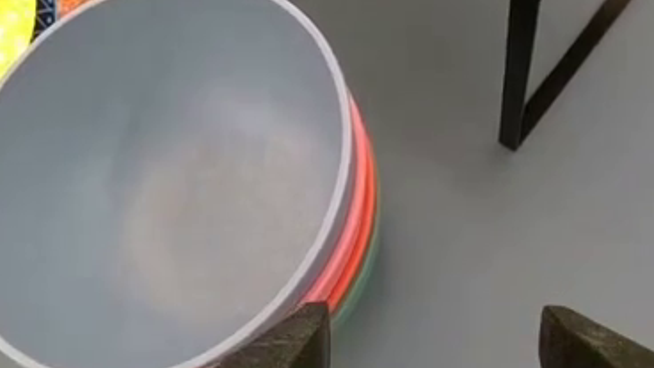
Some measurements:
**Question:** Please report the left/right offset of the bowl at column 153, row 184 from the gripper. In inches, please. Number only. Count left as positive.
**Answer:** +4.5

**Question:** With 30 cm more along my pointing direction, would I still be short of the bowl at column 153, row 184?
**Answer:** No.

